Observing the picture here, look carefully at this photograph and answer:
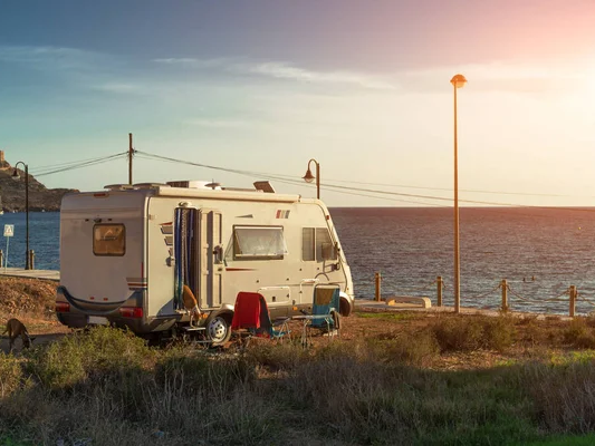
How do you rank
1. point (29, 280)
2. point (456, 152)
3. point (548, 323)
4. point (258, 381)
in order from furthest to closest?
point (29, 280) → point (456, 152) → point (548, 323) → point (258, 381)

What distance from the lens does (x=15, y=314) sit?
19523 mm

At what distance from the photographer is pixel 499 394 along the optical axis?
8888 millimetres

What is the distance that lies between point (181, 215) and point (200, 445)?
6244mm

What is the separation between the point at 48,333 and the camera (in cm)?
1551

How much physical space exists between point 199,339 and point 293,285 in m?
2.58

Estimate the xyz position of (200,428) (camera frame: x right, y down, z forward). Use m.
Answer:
(-1.00, 2.12, 7.60)

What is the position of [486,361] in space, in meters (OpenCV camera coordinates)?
(3.16, 2.33, 12.31)

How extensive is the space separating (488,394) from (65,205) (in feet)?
27.5

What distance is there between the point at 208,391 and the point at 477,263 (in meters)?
55.5

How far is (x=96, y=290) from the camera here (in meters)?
12.8

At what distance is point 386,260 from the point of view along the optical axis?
6431 centimetres

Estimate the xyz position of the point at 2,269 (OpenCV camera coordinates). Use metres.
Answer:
(-13.78, 2.17, 34.78)

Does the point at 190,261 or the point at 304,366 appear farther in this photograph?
the point at 190,261

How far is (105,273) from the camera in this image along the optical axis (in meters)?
12.7

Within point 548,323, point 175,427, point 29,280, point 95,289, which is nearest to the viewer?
point 175,427

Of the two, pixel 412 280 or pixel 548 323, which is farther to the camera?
pixel 412 280

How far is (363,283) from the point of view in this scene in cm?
4335

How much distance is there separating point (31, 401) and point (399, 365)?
4831 mm

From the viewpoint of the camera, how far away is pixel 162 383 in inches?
361

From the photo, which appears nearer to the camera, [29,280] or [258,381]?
[258,381]

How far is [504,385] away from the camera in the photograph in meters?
9.49

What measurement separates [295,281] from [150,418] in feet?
23.7
